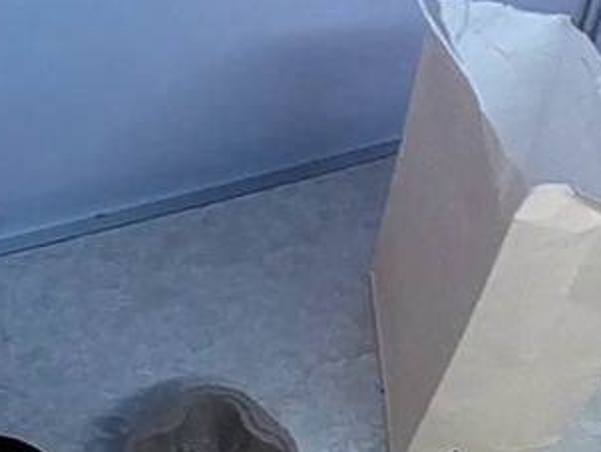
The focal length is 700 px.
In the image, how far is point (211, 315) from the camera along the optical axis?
1.913 ft

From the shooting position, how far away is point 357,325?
0.595 m

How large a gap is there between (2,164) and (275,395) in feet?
1.010

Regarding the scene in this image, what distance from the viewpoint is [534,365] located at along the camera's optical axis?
400 millimetres

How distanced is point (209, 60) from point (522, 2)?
412mm

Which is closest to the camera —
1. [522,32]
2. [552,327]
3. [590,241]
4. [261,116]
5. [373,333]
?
[590,241]

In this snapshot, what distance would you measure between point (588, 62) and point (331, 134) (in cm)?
36.4

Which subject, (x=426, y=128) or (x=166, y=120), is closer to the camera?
(x=426, y=128)

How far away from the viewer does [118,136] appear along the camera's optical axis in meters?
0.625

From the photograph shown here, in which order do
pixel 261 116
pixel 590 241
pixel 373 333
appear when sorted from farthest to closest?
pixel 261 116 → pixel 373 333 → pixel 590 241

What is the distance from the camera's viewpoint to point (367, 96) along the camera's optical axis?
0.760 m

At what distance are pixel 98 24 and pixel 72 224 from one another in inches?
7.88

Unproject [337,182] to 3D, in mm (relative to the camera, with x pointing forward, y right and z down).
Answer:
(735, 39, -45)

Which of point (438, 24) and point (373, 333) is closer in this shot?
point (438, 24)

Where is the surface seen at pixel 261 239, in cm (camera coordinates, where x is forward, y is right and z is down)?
(65.8, -3.6, 1.3)

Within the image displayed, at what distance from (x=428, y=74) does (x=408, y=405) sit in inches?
8.85

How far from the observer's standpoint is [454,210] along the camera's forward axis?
0.407 m

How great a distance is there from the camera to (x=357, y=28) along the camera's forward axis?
0.688 meters

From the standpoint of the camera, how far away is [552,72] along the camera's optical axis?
0.493m

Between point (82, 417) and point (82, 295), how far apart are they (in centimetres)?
12.1

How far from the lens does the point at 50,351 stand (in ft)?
1.735

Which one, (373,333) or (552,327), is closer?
(552,327)

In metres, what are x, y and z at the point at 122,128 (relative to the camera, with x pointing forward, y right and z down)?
(0.622, -0.162, -0.088)
